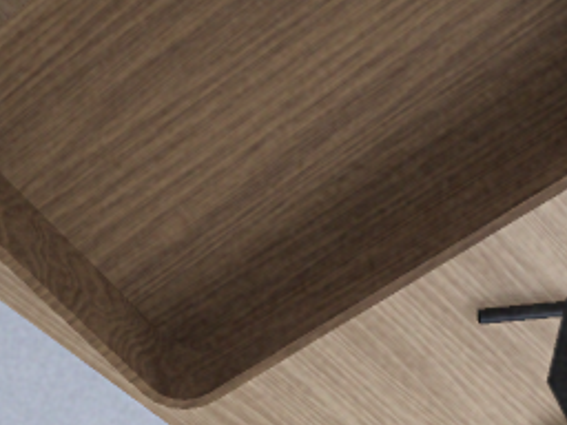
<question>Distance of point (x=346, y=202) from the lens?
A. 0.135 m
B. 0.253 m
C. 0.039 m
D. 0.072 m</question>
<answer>B. 0.253 m</answer>
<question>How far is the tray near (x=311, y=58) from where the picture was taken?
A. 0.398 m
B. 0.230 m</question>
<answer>B. 0.230 m</answer>
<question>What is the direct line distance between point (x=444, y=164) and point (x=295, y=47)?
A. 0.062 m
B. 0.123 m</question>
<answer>A. 0.062 m</answer>
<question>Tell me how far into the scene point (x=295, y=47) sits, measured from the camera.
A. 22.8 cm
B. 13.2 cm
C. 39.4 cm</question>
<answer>A. 22.8 cm</answer>
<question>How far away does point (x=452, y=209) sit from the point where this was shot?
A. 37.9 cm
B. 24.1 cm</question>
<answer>B. 24.1 cm</answer>
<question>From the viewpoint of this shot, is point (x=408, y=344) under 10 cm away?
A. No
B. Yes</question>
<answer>A. No</answer>
